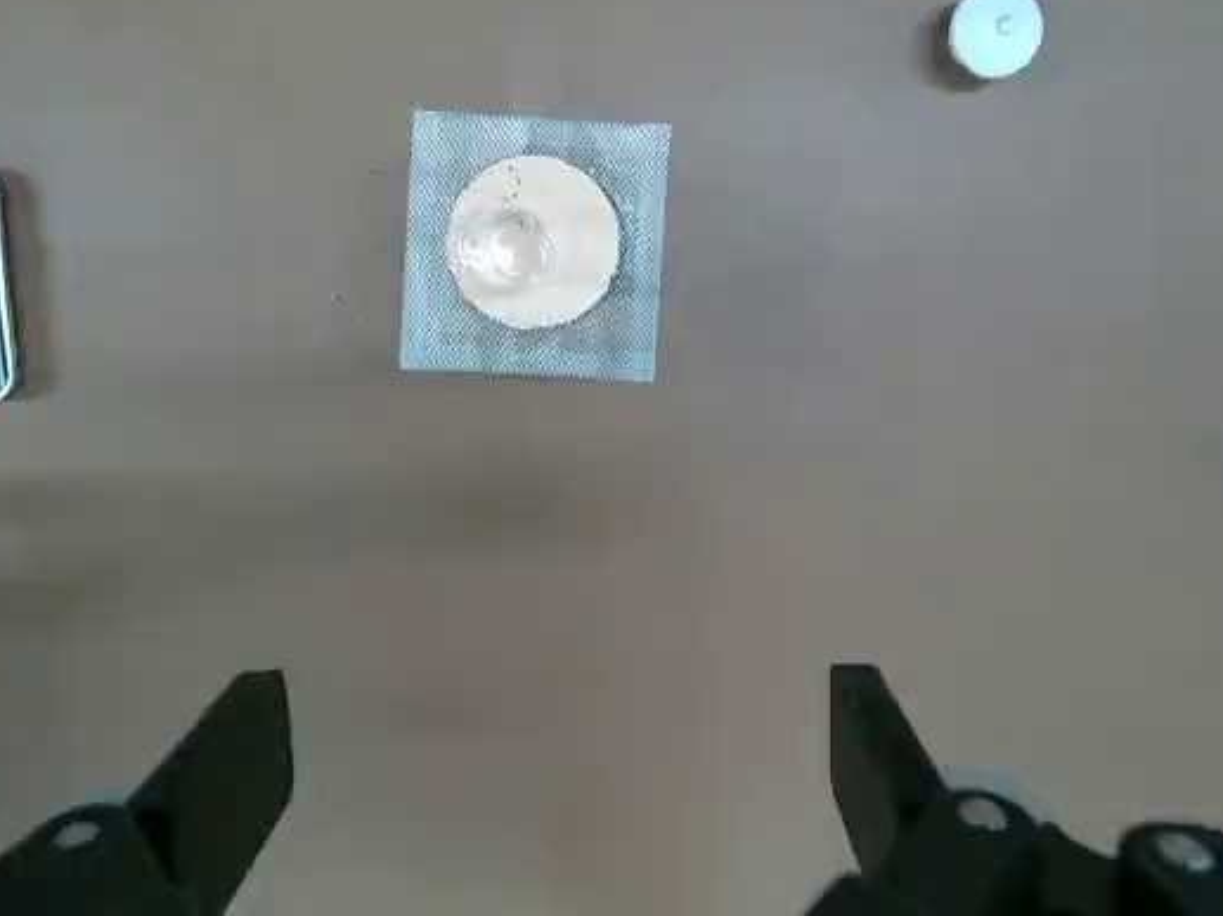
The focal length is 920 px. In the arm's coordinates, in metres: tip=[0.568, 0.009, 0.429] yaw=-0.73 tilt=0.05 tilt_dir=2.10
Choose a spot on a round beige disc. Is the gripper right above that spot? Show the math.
Round beige disc: pixel (533, 230)
Spot straight below the gripper: (637, 370)
Error right in the picture ≈ -0.045 m
Error up in the picture ≈ 0.083 m
Picture right, in the arm's axes = (cos(yaw), sin(yaw)) = (cos(-0.73), sin(-0.73)) = (0.745, -0.667)
Picture up, in the arm's axes = (-sin(yaw), cos(yaw)) = (0.667, 0.745)
Move = error right × picture right + error up × picture up = -0.045 × (0.745, -0.667) + 0.083 × (0.667, 0.745) = (0.022, 0.092) m
Goal = tip + move = (0.568, 0.009) + (0.022, 0.092) = (0.590, 0.101) m
Length of the move = √(0.022² + 0.092²) = 0.095 m
Lined up (within 0.02 m)? 0.095 ≥ 0.02, so no
